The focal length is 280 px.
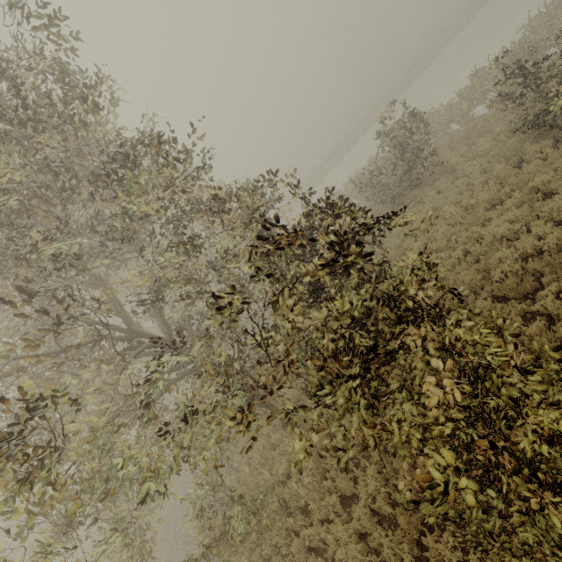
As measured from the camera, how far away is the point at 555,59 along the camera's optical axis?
854cm

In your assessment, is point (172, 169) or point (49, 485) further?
point (172, 169)

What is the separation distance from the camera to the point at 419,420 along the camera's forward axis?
1.85 m

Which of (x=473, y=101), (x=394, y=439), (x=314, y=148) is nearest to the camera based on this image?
(x=394, y=439)

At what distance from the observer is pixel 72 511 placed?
3.67 meters

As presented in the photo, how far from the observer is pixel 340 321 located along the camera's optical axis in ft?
12.7

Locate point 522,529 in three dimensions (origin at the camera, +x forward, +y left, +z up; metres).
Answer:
(2.61, -2.24, -2.30)

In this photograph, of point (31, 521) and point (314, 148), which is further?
point (314, 148)

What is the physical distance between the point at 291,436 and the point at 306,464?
51.9 inches

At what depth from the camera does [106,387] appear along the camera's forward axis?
5.28 metres

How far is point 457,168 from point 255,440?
49.1 ft

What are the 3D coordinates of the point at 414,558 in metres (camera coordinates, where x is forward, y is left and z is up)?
(5.41, -2.56, -5.34)

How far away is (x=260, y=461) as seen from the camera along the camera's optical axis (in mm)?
9430

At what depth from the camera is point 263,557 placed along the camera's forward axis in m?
7.81

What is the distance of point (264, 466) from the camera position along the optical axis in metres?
9.48

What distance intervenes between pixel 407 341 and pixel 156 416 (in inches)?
170

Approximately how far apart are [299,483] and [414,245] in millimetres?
9358

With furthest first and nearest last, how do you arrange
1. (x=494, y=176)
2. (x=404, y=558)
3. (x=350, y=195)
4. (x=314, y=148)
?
(x=314, y=148) > (x=350, y=195) > (x=494, y=176) > (x=404, y=558)

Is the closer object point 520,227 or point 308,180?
point 520,227

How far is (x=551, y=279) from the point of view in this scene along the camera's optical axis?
6.75m

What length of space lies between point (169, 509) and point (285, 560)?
27.9ft

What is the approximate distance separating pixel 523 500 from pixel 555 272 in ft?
22.7
